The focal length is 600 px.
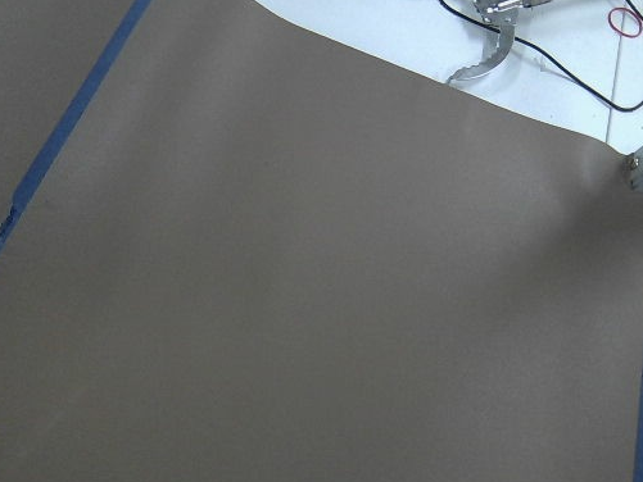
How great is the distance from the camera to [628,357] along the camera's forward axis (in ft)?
1.24

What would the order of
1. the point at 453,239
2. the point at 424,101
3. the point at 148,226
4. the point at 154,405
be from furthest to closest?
1. the point at 424,101
2. the point at 453,239
3. the point at 148,226
4. the point at 154,405

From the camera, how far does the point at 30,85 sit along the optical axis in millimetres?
376

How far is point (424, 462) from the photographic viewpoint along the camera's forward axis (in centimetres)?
32.7

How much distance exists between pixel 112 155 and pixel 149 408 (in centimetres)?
15.4

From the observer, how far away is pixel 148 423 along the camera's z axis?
30.9 cm

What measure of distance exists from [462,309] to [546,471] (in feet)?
0.34

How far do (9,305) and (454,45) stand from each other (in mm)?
468

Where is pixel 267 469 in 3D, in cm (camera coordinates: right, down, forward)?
(-2.8, 12.1, 31.0)

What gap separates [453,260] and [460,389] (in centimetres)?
8.2

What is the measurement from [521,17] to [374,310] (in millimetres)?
431

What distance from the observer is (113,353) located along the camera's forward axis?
320 mm

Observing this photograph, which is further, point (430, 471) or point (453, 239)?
point (453, 239)

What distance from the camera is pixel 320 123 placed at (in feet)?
1.32

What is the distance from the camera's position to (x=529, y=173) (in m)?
0.42

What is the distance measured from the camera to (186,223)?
35.7cm

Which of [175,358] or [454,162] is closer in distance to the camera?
[175,358]

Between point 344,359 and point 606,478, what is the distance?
0.17 m

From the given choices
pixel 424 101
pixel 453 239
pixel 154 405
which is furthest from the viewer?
pixel 424 101

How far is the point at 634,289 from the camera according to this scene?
1.306ft

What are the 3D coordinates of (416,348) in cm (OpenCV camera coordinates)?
(5.7, 6.4, 35.3)

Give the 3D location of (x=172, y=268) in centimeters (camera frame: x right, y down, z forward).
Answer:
(-8.5, 1.6, 34.5)

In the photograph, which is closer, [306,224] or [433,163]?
[306,224]
